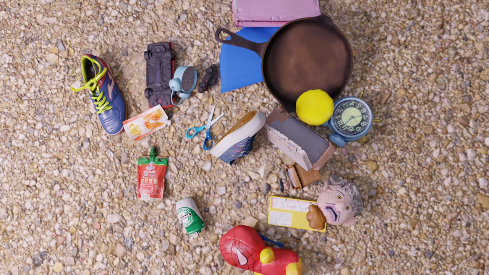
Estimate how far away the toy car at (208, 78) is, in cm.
98.0
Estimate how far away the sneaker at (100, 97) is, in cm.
100.1
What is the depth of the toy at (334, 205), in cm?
86.3
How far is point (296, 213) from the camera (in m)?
0.909
